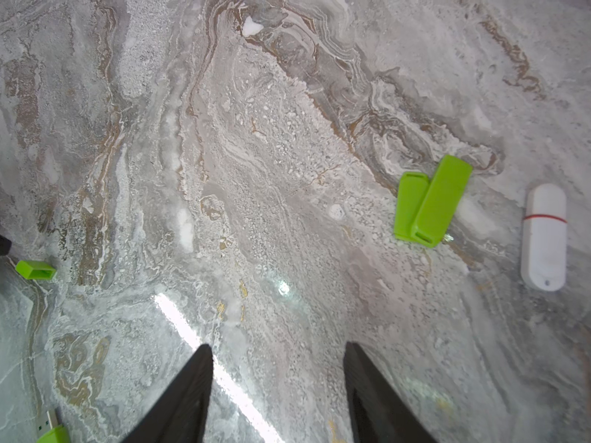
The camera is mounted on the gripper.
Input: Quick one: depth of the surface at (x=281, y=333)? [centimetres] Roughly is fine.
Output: 16 cm
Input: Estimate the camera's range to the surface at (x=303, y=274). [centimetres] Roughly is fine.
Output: 17 cm
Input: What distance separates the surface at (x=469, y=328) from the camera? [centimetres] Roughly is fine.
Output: 16 cm
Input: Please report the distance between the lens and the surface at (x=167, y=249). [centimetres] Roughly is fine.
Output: 18 cm
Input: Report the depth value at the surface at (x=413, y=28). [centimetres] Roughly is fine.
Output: 20 cm
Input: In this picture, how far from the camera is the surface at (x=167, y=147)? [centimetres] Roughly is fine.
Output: 20 cm
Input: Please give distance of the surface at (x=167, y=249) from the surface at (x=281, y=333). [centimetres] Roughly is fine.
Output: 10 cm
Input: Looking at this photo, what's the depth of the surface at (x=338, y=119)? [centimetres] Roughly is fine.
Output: 19 cm
